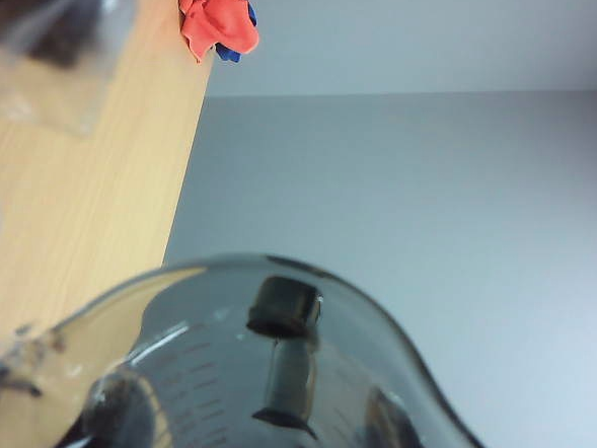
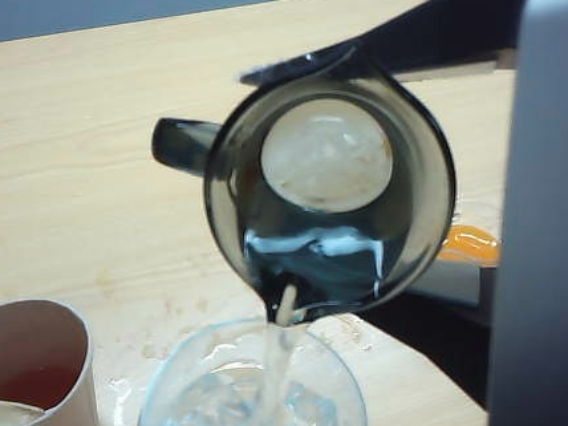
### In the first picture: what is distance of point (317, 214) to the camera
about 2.04 m

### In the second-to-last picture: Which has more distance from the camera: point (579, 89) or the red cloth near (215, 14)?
point (579, 89)

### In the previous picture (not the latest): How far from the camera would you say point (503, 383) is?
about 1.52 m

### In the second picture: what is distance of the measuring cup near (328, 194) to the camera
about 0.16 m

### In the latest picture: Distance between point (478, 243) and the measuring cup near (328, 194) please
about 0.30 m

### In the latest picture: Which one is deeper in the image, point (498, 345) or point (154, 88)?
point (154, 88)

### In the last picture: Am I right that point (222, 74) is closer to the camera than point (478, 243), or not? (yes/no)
no

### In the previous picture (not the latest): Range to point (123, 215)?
about 0.58 m

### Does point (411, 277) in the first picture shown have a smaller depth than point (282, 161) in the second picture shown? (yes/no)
no

